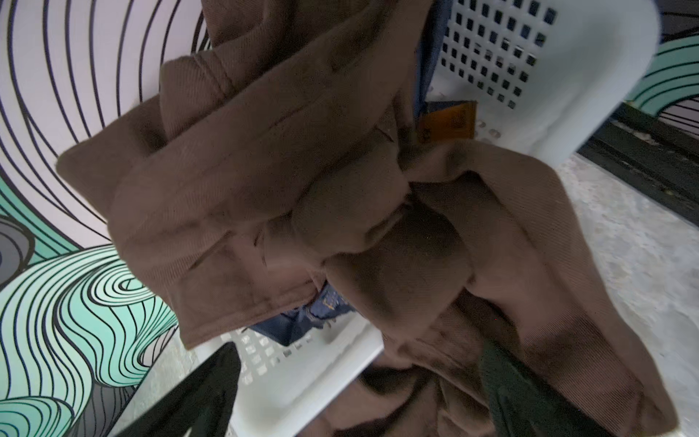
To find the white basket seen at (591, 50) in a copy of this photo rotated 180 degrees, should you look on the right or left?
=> left
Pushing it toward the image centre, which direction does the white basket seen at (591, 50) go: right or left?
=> left
